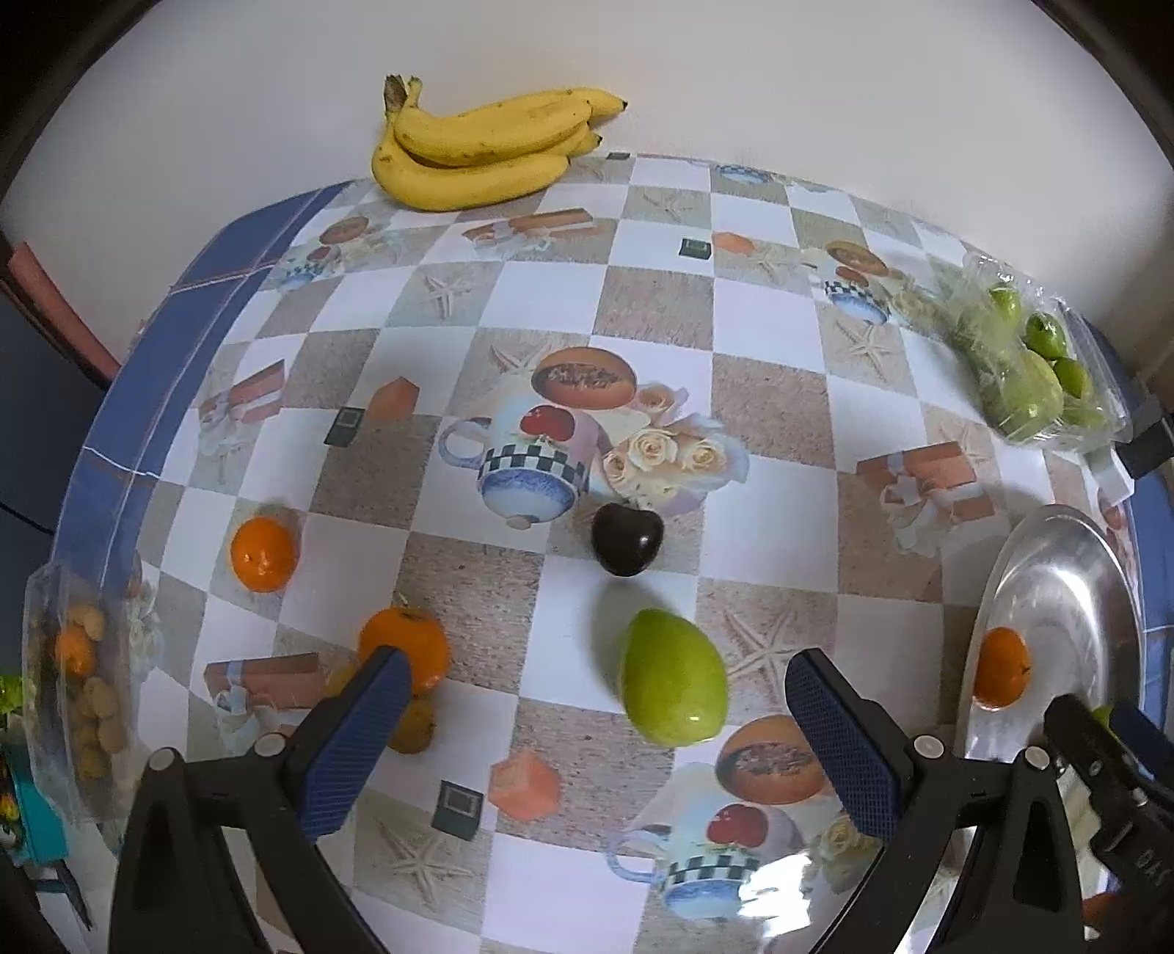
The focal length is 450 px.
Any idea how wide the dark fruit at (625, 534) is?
2.7 cm
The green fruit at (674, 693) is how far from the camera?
14.0 cm
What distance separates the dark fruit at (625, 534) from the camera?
17.2 cm
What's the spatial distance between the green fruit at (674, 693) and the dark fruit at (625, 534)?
6.3 cm
